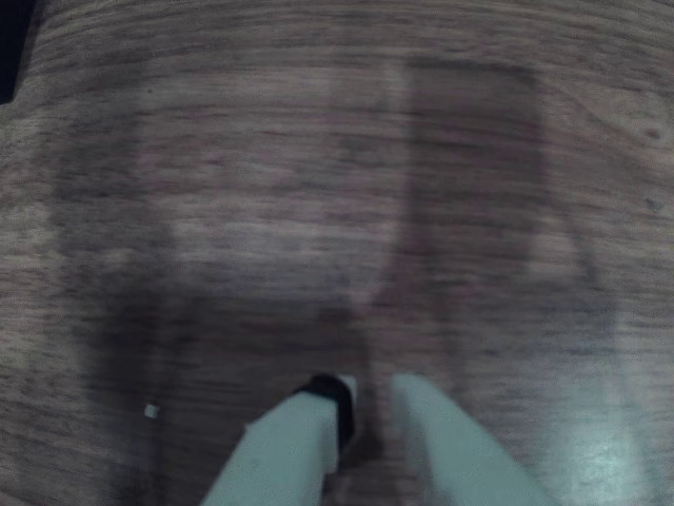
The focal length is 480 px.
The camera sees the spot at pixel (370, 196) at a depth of 0.082 m.
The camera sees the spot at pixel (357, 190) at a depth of 0.082 m.
